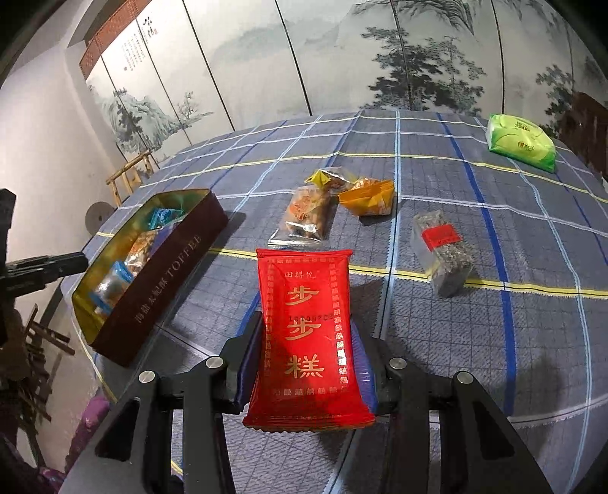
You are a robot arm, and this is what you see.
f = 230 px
**Relative to the camera, is the point at (x=251, y=110) farther off than the point at (x=490, y=148)? Yes or no?**
Yes.

**Q: distance between the point at (x=490, y=148) and the toffee tin at (x=167, y=266)?**
19.9 inches.

**How far off is the red snack packet at (x=308, y=338) from whoever took this picture?**
4.4 inches.

**Let me check the distance from the point at (x=301, y=198) to the red snack packet at (x=308, y=338).**
7.0 inches.

**Tell me how far into the scene the point at (x=157, y=315) sits, measured from the camera.**
8.4 inches.

**what is distance between the point at (x=251, y=110) and the point at (x=147, y=199)**
35.7 inches.

